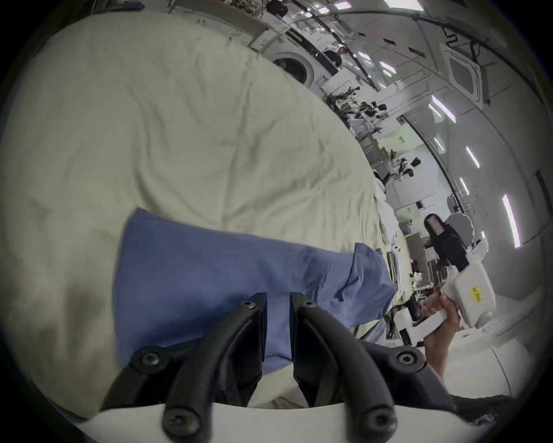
<question>Can you tell how far point (259, 87) is from the camera in inches?</question>
<answer>11.9</answer>
<question>Which has the larger distance to the camera, point (354, 214) or point (153, 220)?</question>
<answer>point (354, 214)</answer>
<question>I'm trying to figure out if point (383, 252) or point (195, 119) is closer to the camera. Which?</question>
<answer>point (195, 119)</answer>
<question>Give the 3D distance separating point (360, 174) and point (354, 214). (Unit: inches)</question>
<answer>12.3</answer>
<question>I'm checking: point (355, 99) further than 120 inches from the camera? True or false?</question>
<answer>true</answer>
<question>Compute the norm of the vector from point (355, 99) to point (195, 119). (Unit: inches)</question>
<answer>287.8</answer>
<question>How far apart are point (383, 252) and point (259, 87) in real space, point to point in inches?</question>
<answer>25.3</answer>
<question>Point (360, 174) — depth in inches?</question>
<answer>24.0</answer>
